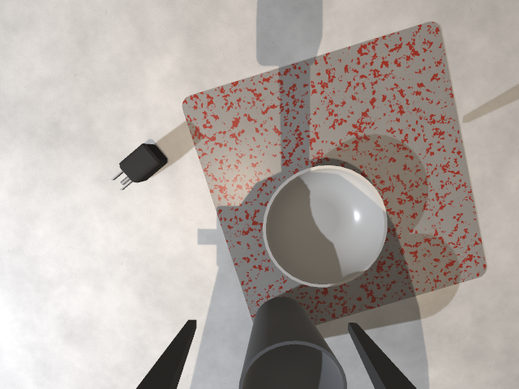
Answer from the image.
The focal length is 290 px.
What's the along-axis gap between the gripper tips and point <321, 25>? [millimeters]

I'd say 165mm.

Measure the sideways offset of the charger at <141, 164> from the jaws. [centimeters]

Around 11.9cm left.

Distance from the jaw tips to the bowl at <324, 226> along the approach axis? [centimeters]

About 15.7cm along the axis.

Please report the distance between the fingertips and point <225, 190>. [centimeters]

About 17.4cm straight-line.

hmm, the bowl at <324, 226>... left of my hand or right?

Right.

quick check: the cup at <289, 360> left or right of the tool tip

The answer is right.

